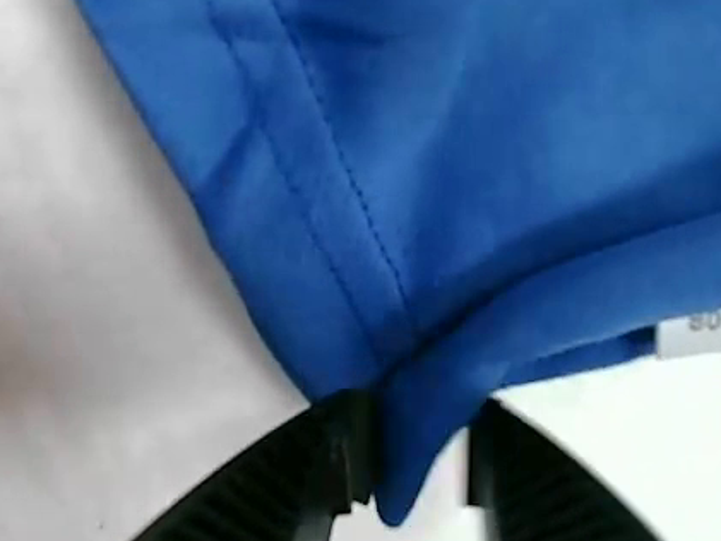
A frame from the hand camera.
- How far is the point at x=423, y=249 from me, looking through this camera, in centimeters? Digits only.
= 12.3
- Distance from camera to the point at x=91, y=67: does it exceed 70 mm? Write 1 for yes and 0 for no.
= 1
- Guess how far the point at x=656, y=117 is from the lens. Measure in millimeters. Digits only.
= 118
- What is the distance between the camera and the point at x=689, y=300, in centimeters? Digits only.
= 11.7
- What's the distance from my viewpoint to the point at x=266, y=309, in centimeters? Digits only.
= 12.5
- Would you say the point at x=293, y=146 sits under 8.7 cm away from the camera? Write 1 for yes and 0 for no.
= 0
